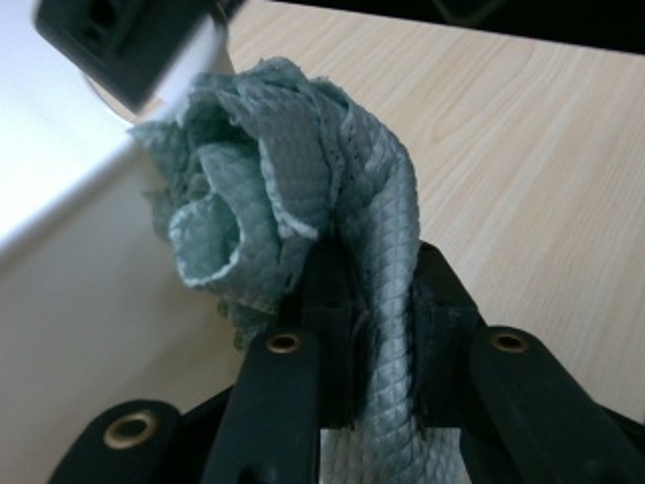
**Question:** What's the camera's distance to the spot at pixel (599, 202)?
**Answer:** Roughly 8.5 in.

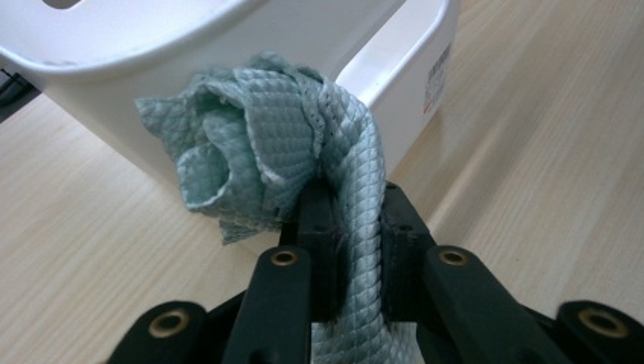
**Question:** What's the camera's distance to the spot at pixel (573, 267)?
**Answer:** Roughly 6.3 in.

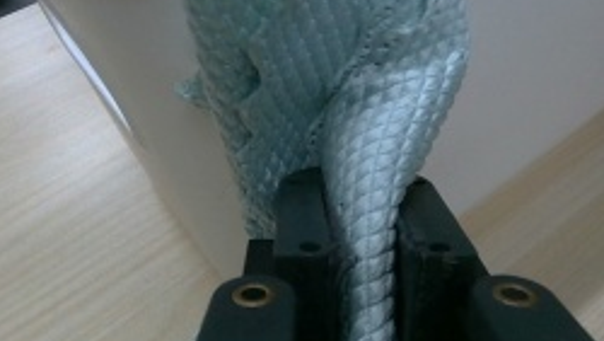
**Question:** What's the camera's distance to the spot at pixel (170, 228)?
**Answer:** Roughly 9.8 in.

